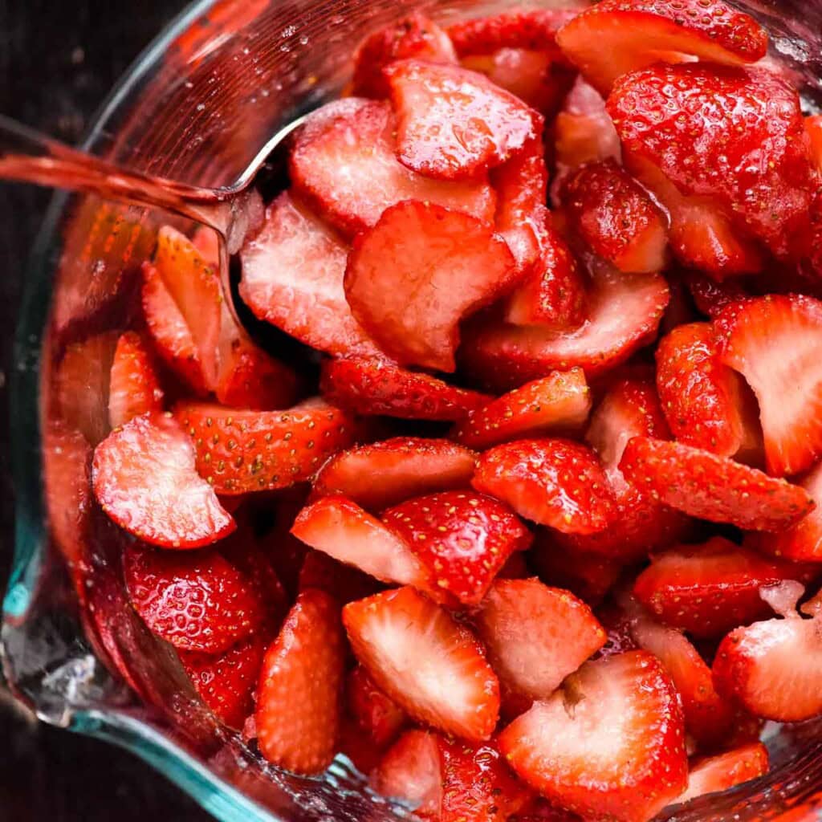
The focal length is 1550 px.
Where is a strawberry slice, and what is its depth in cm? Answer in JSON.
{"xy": [368, 168], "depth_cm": 25.9}
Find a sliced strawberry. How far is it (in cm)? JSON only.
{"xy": [577, 347], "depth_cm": 25.5}
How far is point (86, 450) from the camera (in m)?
0.260
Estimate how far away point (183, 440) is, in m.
0.259
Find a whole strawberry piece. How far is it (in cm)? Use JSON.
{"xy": [302, 686], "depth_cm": 24.6}
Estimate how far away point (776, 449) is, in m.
0.245
